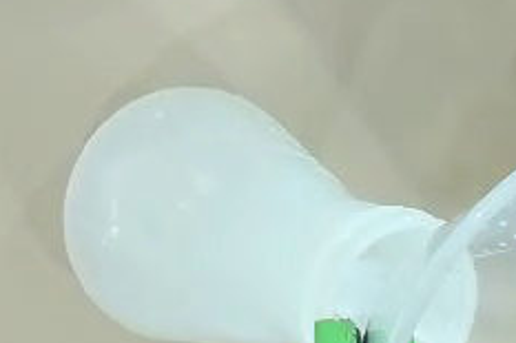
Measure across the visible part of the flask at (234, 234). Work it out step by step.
True size: about 10.3 cm
Edges: (169, 339), (293, 140)
Size in the image = sqrt((293 - 169)^2 + (339 - 140)^2) = 234 px
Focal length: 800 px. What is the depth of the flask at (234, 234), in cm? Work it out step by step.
Distance = focal length * true size / size in the image = 800 * 10.3 / 234 = 35.2 cm
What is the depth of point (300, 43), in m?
0.35
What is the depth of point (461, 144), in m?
0.40
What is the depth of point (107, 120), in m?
0.31
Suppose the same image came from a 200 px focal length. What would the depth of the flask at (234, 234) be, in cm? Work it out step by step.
Distance = focal length * true size / size in the image = 200 * 10.3 / 234 = 8.8 cm
